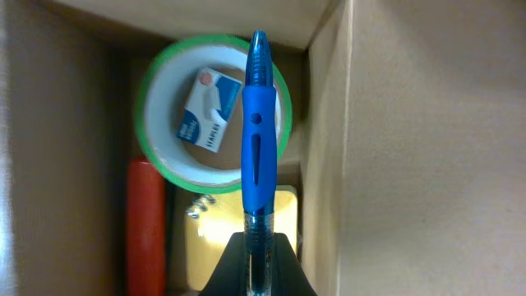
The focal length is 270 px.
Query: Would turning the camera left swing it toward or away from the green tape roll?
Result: toward
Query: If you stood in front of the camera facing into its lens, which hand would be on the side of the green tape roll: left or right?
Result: right
